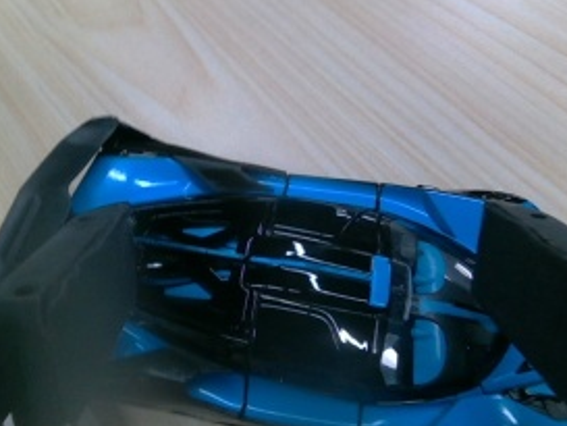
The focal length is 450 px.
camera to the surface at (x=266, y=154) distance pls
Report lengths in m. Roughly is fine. 0.15 meters or so.
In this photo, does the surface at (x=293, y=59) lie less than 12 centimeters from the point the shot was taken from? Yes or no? No
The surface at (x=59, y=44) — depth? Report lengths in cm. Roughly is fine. Roughly 18 centimeters.
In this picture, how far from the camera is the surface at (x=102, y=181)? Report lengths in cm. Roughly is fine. About 12 centimeters.
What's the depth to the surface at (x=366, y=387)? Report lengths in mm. 97 millimeters.
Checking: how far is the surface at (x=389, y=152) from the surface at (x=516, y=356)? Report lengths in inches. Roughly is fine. It comes to 3 inches.
